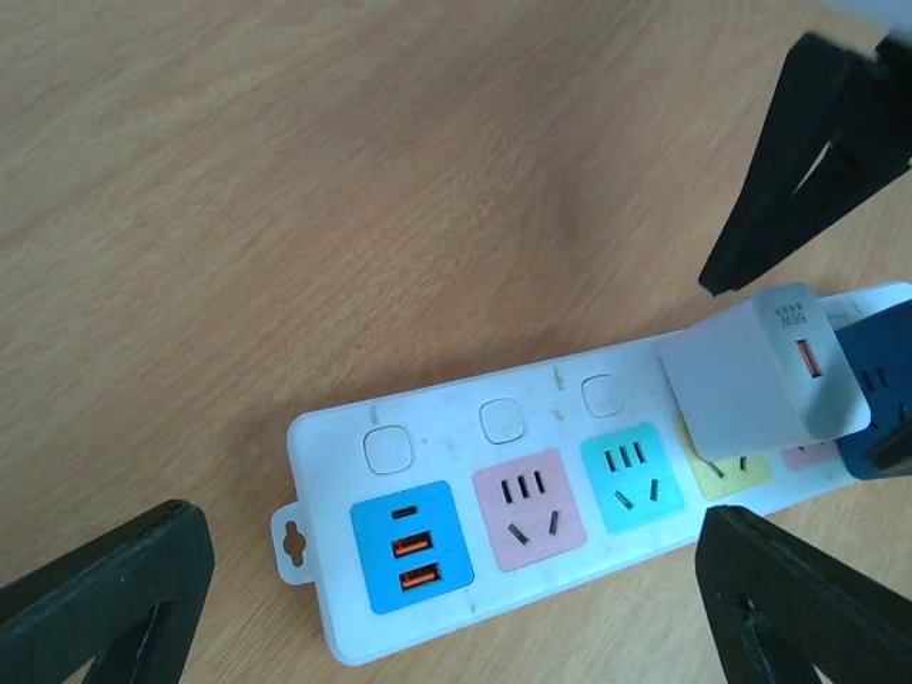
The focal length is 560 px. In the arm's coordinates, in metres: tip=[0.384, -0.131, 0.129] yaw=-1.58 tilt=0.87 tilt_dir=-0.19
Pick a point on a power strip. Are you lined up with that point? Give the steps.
Power strip: at (549, 428)
Where the gripper would land, going straight down: (394, 551)
Offset right in the image: about 0.054 m
Offset up in the image: about 0.043 m
Image right, in the arm's axes = (cos(yaw), sin(yaw)) = (cos(-1.58), sin(-1.58)) = (-0.009, -1.000)
Image up, in the arm's axes = (-sin(yaw), cos(yaw)) = (1.000, -0.009)
Move = offset right * image right + offset up * image up = 0.054 * (-0.009, -1.000) + 0.043 * (1.000, -0.009) = (0.043, -0.054) m
New position = tip + move = (0.384, -0.131) + (0.043, -0.054) = (0.427, -0.185) m
Distance to move = sqrt(0.043^2 + (-0.054)^2) = 0.069 m
Lined up (within 0.02 m)? 0.069 >= 0.02, so no
